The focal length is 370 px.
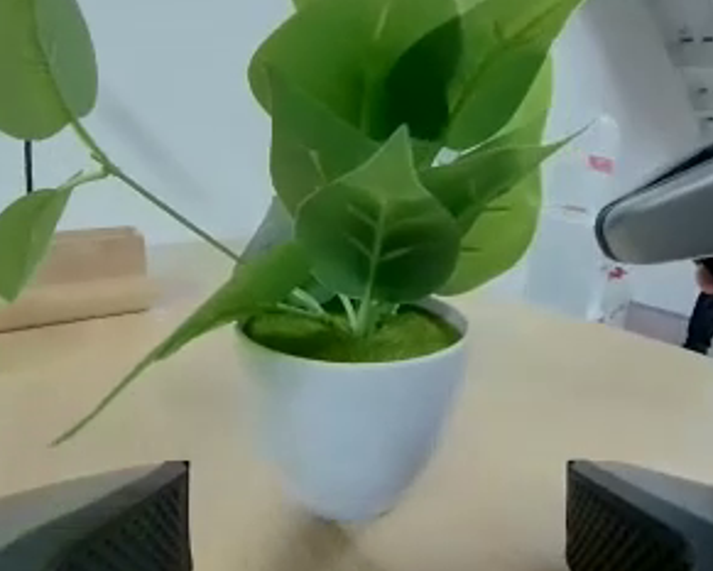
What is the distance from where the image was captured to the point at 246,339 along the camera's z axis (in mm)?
125

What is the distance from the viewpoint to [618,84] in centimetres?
197.4

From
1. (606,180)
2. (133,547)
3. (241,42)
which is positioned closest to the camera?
(133,547)

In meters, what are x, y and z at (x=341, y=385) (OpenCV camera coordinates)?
(-0.005, 0.031, 0.111)

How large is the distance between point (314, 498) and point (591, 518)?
99mm

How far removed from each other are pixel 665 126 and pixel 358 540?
4252 mm

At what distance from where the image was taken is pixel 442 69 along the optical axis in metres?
0.105

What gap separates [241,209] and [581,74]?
1979mm

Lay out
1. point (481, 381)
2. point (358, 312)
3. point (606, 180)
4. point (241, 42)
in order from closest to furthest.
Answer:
point (358, 312) < point (481, 381) < point (241, 42) < point (606, 180)

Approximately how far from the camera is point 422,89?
0.109m

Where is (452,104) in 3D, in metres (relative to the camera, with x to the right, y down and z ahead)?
(0.031, -0.060, 0.113)

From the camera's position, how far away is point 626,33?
75.81 inches

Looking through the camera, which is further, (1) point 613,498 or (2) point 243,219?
(2) point 243,219

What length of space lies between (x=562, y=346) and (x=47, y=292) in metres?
0.501

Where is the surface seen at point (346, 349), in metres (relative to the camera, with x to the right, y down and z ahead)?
(-0.004, 0.024, 0.137)

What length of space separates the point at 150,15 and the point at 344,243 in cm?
88.6

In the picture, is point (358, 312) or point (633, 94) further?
point (633, 94)

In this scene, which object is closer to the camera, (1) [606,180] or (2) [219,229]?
(2) [219,229]

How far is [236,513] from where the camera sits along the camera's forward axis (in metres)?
0.136

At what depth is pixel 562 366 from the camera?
0.283 metres

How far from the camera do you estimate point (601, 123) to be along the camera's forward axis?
1.211 meters

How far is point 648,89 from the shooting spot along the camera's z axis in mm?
2315

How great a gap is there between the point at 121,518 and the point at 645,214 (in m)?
0.178
